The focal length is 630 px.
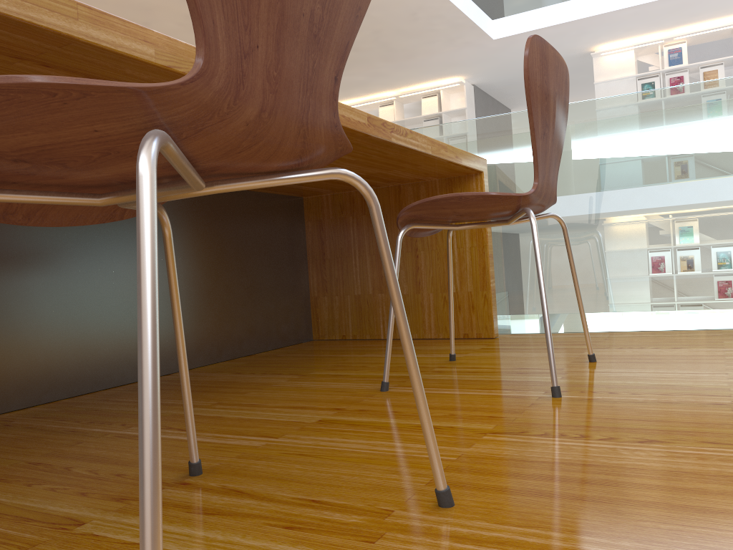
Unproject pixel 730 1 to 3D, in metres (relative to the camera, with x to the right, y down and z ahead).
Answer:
(3.74, -2.81, 6.52)

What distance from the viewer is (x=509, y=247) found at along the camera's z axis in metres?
2.21

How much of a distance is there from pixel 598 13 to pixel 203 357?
6.27m

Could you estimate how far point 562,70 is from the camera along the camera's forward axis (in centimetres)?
137

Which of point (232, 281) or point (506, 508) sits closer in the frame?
point (506, 508)

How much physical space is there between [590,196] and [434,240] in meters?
0.53

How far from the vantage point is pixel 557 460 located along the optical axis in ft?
2.67

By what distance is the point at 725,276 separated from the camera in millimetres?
1946

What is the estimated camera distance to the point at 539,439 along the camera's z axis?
2.99 feet

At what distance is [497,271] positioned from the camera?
87.7 inches

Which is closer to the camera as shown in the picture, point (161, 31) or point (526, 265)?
point (526, 265)

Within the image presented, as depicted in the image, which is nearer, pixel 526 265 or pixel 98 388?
pixel 98 388

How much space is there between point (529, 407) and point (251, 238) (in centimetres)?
131

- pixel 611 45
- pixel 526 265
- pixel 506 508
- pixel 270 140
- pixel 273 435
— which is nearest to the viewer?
pixel 270 140

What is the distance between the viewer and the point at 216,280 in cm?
201

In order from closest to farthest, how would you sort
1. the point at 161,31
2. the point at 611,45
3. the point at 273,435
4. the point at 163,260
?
1. the point at 273,435
2. the point at 163,260
3. the point at 161,31
4. the point at 611,45

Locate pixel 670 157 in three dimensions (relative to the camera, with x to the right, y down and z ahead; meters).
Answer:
(0.96, -0.37, 2.00)

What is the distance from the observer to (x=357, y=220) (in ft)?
7.72

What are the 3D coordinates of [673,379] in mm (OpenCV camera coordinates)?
(612, 208, 1268)

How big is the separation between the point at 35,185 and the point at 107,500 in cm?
41

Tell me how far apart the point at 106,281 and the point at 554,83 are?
1185 mm

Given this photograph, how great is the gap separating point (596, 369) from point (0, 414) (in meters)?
1.32

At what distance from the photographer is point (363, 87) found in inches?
342
